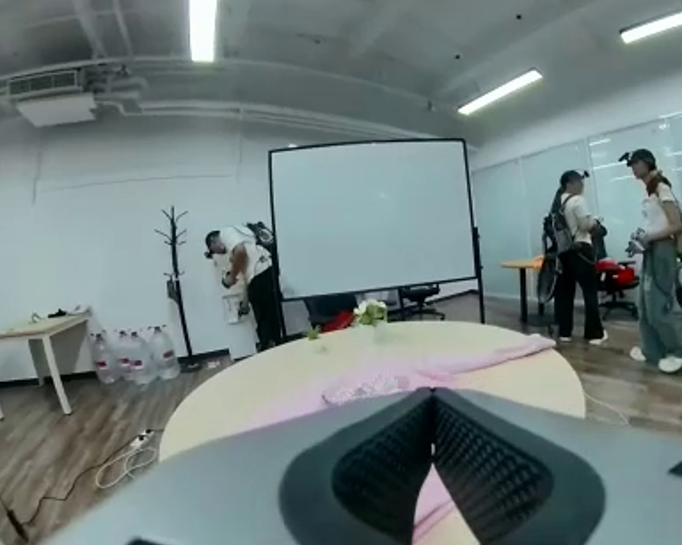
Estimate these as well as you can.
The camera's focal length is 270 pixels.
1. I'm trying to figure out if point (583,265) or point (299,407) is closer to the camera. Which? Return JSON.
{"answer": "point (299,407)"}
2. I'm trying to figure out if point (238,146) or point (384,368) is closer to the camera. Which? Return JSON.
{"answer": "point (384,368)"}
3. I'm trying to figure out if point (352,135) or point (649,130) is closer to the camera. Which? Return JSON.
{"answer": "point (649,130)"}
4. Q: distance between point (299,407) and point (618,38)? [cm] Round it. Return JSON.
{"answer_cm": 485}
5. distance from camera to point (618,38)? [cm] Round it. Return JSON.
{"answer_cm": 147}
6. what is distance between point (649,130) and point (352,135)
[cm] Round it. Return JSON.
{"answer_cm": 405}
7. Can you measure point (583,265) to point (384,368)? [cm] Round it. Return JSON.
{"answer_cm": 223}
